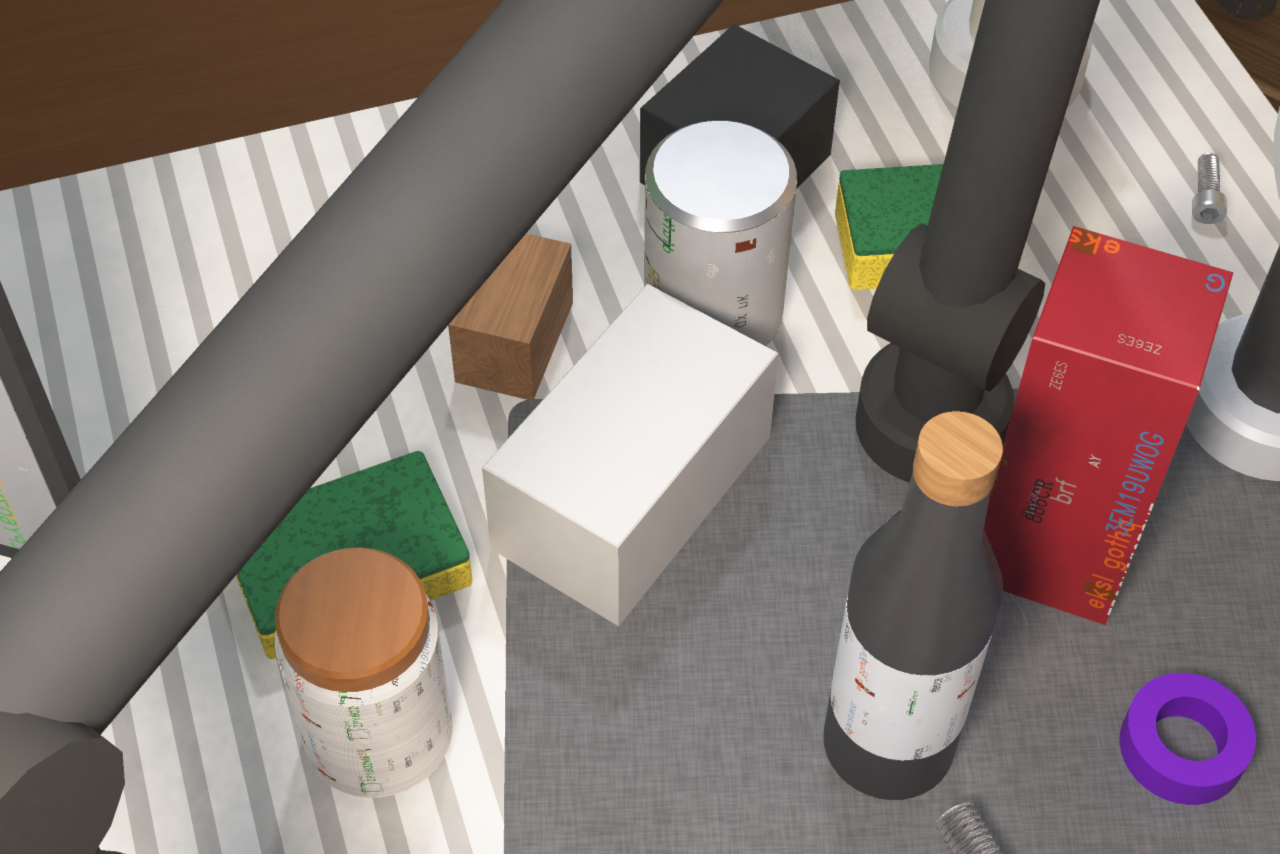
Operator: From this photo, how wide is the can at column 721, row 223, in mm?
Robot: The width of the can at column 721, row 223 is 71 mm.
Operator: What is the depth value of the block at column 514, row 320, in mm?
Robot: The depth of the block at column 514, row 320 is 958 mm.
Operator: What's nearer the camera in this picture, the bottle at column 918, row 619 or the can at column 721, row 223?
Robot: Checking the bottle at column 918, row 619 against the can at column 721, row 223, the one with less depth is the bottle.
